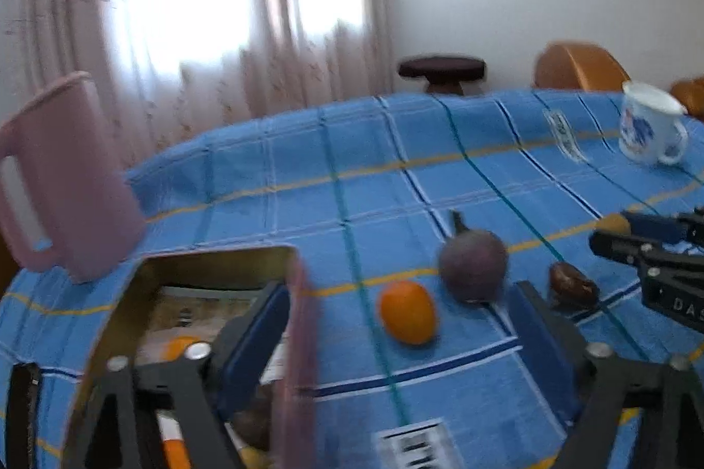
Operator: How much is the width of the orange fruit at pixel (406,303) in centimeters? Tell me briefly.
Robot: It's about 3.1 cm across.
Operator: Checking: how far is the orange fruit at pixel (406,303) from my camera right now in centimeters? Tell me briefly.
Robot: Somewhere near 17.5 cm.
